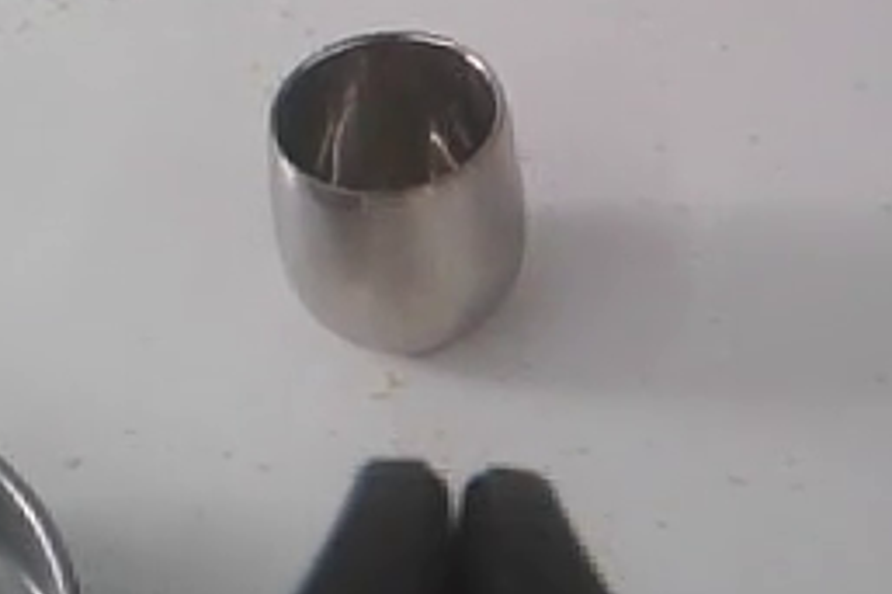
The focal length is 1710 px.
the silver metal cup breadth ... 71 millimeters
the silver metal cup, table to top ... 75 millimeters
